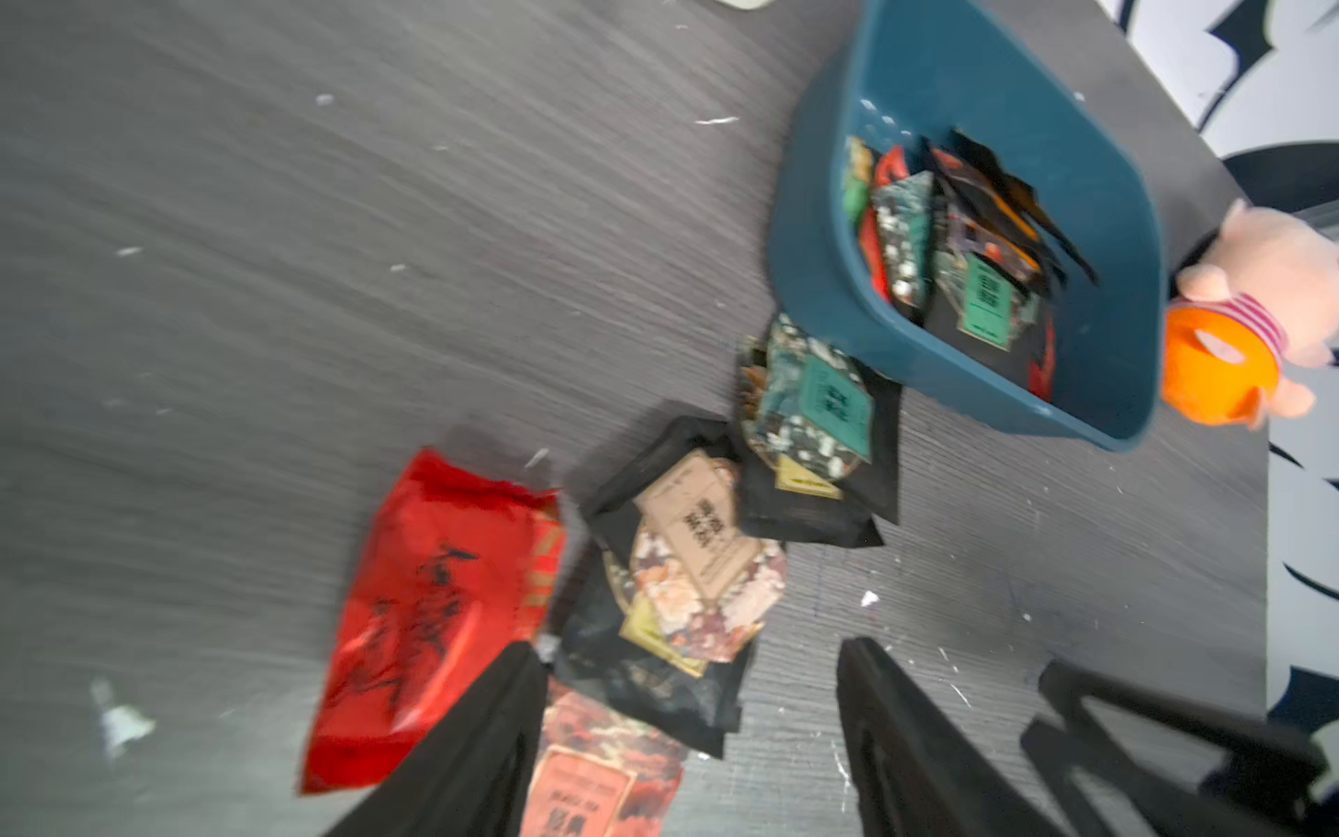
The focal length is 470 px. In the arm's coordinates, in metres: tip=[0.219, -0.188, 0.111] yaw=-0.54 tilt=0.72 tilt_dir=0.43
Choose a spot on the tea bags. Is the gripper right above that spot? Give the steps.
Tea bags: pixel (835, 406)
Spot straight below the gripper: (568, 569)
Offset right in the image ≈ 0.121 m
Offset up in the image ≈ 0.062 m
Image right, in the arm's axes = (cos(yaw), sin(yaw)) = (cos(-0.54), sin(-0.54)) = (0.858, -0.514)
Image up, in the arm's axes = (-sin(yaw), cos(yaw)) = (0.514, 0.858)
Move = offset right · image right + offset up · image up = 0.121 · (0.858, -0.514) + 0.062 · (0.514, 0.858) = (0.136, -0.009) m
Target = tip + move = (0.219, -0.188) + (0.136, -0.009) = (0.355, -0.197) m
Distance to move = √(0.136² + (-0.009)²) = 0.136 m
Lined up (within 0.02 m)? 0.136 ≥ 0.02, so no
